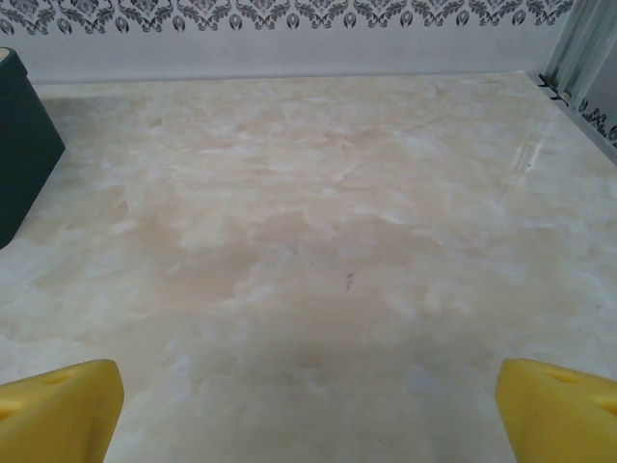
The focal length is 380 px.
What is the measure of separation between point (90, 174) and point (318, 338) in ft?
0.717

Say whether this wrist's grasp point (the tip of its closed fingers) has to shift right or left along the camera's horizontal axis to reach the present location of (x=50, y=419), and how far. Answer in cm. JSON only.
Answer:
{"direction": "left", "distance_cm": 4.9}

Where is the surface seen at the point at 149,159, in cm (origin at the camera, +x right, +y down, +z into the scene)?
(-12.5, -6.0, 29.8)

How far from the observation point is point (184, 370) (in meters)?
0.179

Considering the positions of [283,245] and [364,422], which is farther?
[283,245]

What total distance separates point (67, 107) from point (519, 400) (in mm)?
421

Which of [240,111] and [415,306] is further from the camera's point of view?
[240,111]

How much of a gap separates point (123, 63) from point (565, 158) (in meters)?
0.444

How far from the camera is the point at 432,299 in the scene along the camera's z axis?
0.206 metres

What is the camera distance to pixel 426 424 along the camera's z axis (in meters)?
0.162

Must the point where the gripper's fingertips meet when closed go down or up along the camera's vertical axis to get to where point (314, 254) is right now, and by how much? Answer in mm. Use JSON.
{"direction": "up", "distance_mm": 24}

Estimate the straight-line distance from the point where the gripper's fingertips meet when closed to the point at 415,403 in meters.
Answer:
0.097

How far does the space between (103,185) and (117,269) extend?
0.284ft

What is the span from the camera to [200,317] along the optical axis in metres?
0.200

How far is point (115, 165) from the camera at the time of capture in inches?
11.53

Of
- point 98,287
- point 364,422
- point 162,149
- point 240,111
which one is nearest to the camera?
point 364,422

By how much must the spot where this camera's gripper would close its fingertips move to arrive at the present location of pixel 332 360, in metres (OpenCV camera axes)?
(0.011, 0.025, 0.089)

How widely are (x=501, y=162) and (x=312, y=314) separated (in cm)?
19.9

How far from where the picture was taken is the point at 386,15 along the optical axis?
39.5 centimetres

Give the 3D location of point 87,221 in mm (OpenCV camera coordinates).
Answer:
(-147, -9, 250)

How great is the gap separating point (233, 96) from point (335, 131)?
0.115 meters

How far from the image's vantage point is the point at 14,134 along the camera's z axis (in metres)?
0.250

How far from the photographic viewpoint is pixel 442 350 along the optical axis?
18.6 centimetres

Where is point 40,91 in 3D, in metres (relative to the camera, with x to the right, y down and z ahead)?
(-0.272, -0.147, 0.381)

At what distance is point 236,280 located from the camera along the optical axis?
216 millimetres

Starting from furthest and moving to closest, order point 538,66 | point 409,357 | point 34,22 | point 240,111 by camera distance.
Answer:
point 538,66 > point 34,22 > point 240,111 > point 409,357

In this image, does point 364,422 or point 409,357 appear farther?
point 409,357
